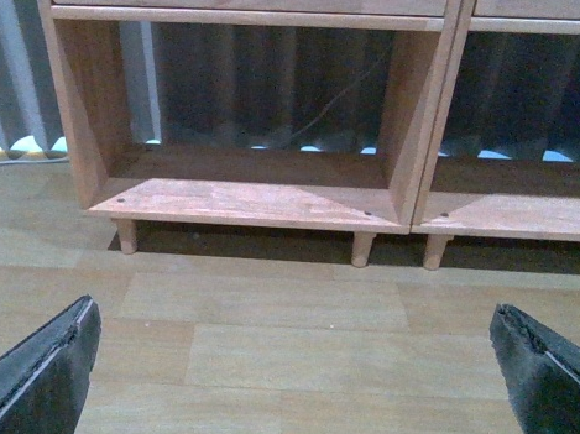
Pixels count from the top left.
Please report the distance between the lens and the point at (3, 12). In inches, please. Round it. About 38 inches from the camera.
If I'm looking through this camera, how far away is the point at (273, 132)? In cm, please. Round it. Depth: 111 centimetres.
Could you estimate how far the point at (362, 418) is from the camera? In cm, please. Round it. Around 70 centimetres.
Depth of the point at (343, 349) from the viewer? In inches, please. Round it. It's about 31 inches away.
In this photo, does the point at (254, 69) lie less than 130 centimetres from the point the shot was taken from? Yes
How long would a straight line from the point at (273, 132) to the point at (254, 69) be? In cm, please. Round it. Roughly 14 centimetres in a straight line.
